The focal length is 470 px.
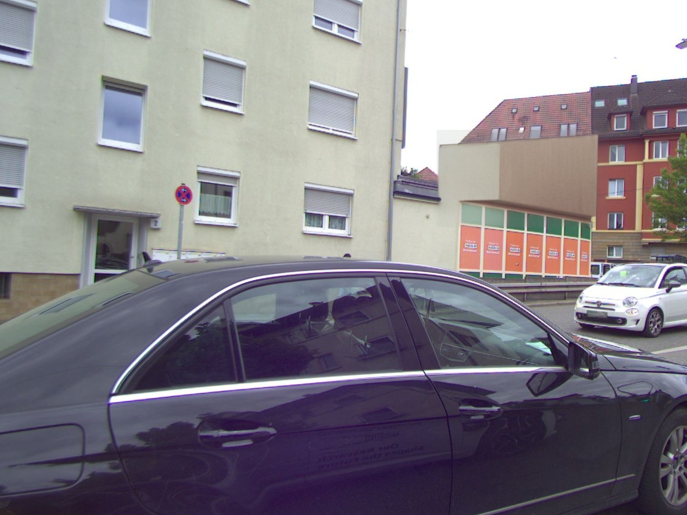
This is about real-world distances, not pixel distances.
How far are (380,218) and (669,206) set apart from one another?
1995 centimetres

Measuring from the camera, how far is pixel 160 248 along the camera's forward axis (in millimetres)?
11734

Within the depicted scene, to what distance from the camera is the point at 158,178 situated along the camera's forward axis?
11.8 m

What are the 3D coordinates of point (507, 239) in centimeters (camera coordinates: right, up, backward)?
(634, 64, -1760)

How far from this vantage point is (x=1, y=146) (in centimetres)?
1053

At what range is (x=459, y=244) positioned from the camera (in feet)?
53.9

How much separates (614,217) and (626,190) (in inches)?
226

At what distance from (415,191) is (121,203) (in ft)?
28.2

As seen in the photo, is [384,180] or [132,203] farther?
[384,180]

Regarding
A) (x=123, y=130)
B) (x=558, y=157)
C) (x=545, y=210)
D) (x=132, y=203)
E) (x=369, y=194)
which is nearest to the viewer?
(x=132, y=203)

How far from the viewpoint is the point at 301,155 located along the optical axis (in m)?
13.5

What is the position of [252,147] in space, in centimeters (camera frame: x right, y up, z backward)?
(-244, 286, -1291)

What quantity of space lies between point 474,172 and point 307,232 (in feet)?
135

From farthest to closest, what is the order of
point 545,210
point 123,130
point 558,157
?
point 558,157
point 545,210
point 123,130

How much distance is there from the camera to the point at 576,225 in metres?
19.7

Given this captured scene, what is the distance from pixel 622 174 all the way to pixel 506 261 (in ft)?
116

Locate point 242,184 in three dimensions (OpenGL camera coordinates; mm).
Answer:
(-2684, 1887, -12770)

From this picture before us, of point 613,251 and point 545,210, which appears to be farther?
point 613,251

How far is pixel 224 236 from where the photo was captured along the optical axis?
1260 centimetres

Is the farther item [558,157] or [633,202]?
[558,157]

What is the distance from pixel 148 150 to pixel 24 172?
249 centimetres

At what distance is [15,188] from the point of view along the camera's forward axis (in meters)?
10.6

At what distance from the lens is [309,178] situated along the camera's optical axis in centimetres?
1369
